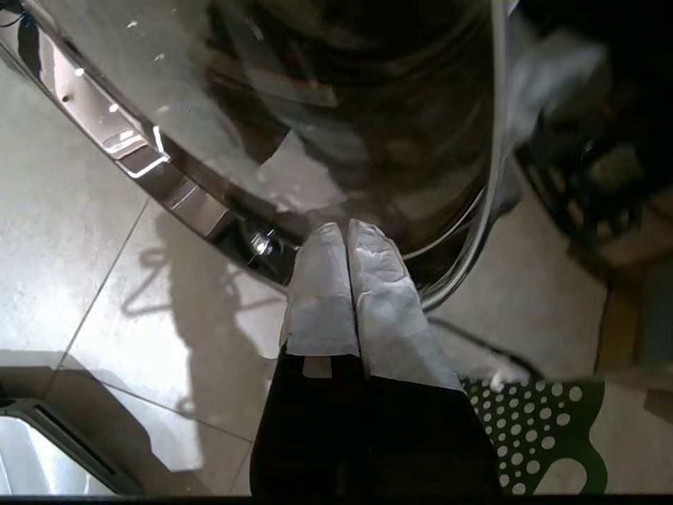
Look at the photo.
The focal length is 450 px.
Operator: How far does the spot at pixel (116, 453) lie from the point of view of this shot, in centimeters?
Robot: 70.2 cm
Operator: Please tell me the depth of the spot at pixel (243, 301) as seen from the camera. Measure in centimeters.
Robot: 78.6 cm
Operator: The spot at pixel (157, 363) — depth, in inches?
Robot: 28.8 in
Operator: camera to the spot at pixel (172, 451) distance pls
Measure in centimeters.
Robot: 72.6 cm
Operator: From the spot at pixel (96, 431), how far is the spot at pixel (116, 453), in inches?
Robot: 1.9 in
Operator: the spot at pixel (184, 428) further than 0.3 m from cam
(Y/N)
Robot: Y
